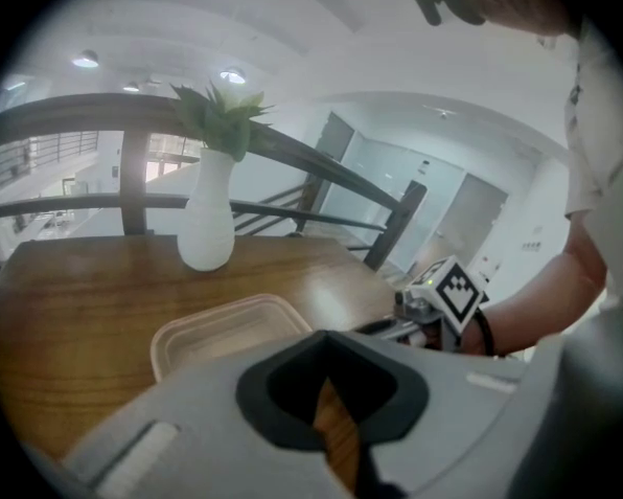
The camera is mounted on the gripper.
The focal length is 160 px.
Query: how far away is the point at (438,218) from the camera in this shot
Report lengths in m. Round it. Answer in a sentence.
Result: The point at (438,218) sits 2.6 meters from the camera.
Query: What's the z-distance of the point at (175,231) from the camera? Report lengths in m. Round it. Answer in a sentence.
Result: The point at (175,231) sits 1.5 meters from the camera.
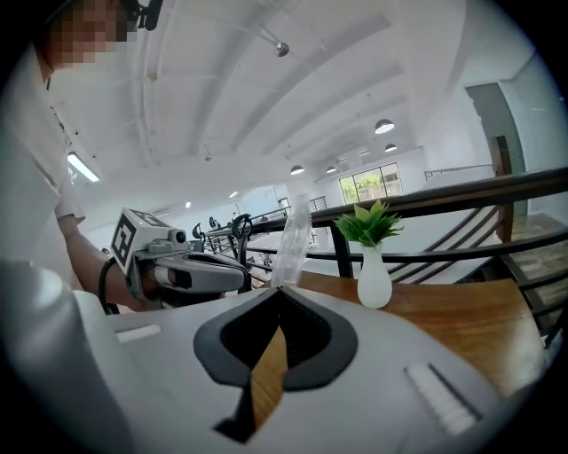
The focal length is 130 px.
Query: how far away is the point at (247,149) from the camera in this shot
Report lengths in m. Round it. Answer in a sentence.
Result: The point at (247,149) sits 4.9 meters from the camera.
Query: What's the z-distance of the point at (173,271) from the camera? Report lengths in m. Round it. Answer in a sentence.
Result: The point at (173,271) sits 0.1 meters from the camera.
